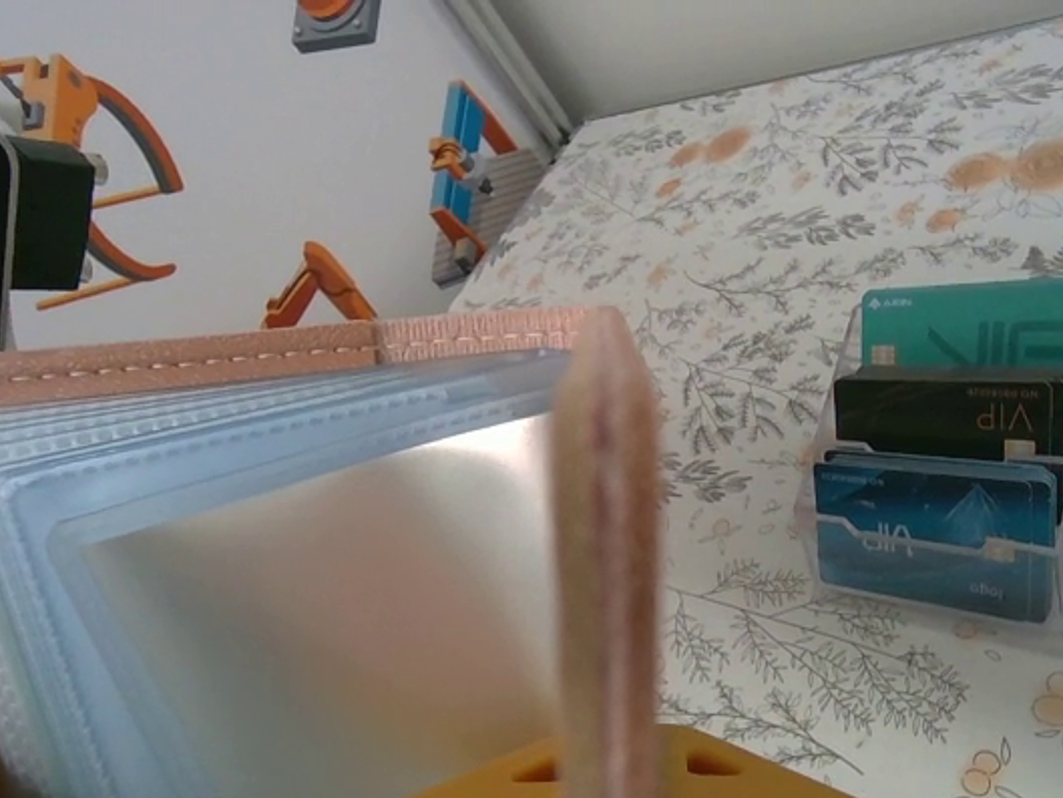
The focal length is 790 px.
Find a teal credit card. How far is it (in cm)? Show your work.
Location: (1023, 322)
Edges: (972, 284), (972, 364)
Apparent size = 364 - 284 = 80 px
True size ≈ 3.1 cm
Distance from the camera = focal length × true size / apparent size = 790 × 3.1 / 80 = 30.6 cm
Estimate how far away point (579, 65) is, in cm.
83.7
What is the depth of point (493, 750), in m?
0.104
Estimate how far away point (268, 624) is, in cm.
9.4
